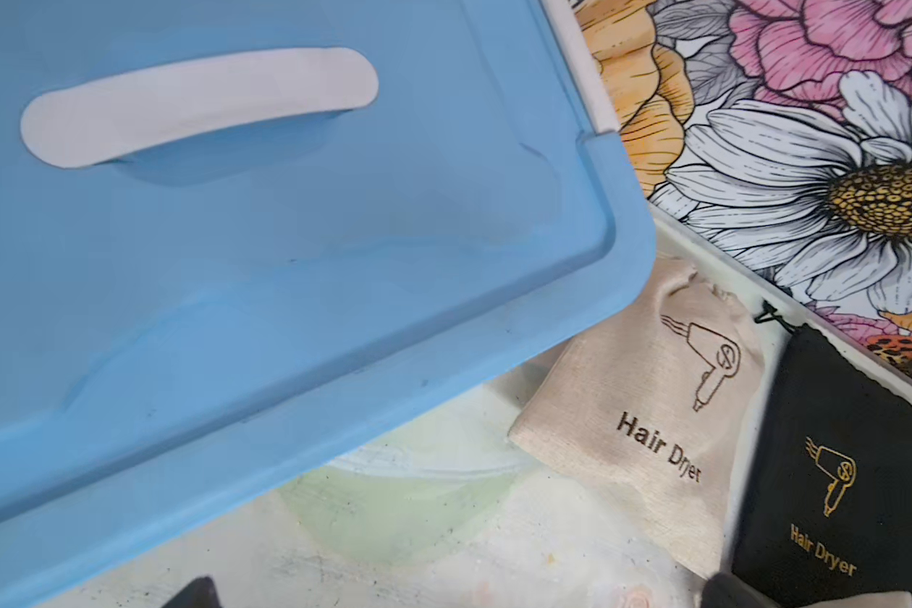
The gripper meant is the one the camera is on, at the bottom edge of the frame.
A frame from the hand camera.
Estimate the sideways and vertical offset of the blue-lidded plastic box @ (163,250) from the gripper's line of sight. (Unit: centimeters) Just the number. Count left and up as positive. 9.7, 3.9
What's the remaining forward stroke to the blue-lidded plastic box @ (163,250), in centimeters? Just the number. 8.8
